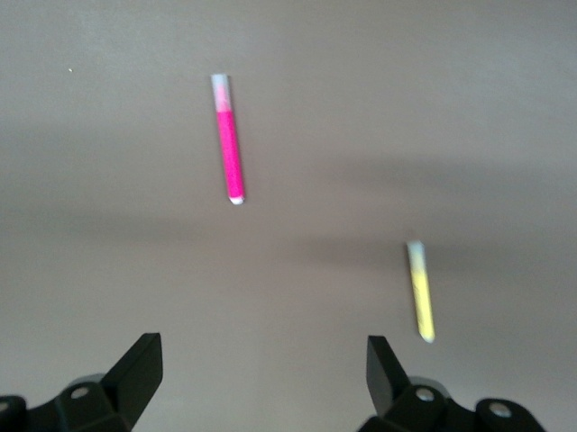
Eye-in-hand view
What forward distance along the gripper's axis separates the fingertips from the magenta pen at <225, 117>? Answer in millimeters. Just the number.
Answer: 207
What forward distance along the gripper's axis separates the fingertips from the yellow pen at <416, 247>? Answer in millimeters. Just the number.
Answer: 235
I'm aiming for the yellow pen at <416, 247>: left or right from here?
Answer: right
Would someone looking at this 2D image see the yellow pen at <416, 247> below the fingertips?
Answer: no
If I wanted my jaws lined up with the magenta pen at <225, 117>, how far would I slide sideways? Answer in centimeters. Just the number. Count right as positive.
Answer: -5.3
